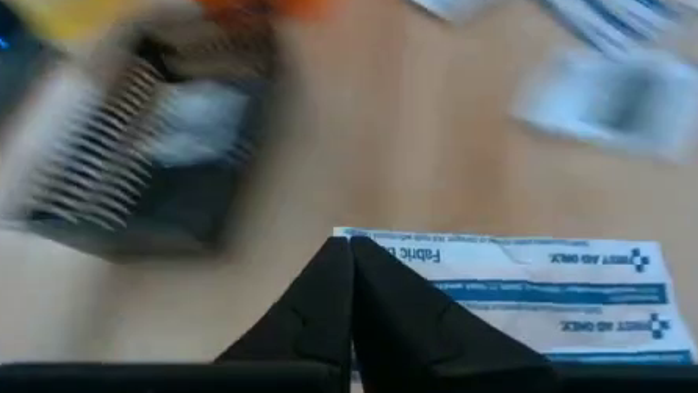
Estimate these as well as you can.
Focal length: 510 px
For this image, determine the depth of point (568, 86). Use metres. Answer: 0.229 metres, roughly.
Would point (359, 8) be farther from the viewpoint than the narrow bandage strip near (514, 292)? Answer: Yes
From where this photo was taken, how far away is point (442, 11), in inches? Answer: Somewhere near 11.4 inches.
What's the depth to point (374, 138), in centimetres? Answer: It's roughly 25.2 centimetres from the lens.
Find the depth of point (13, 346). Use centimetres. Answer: I'd estimate 25.1 centimetres.
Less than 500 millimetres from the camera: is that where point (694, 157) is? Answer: Yes
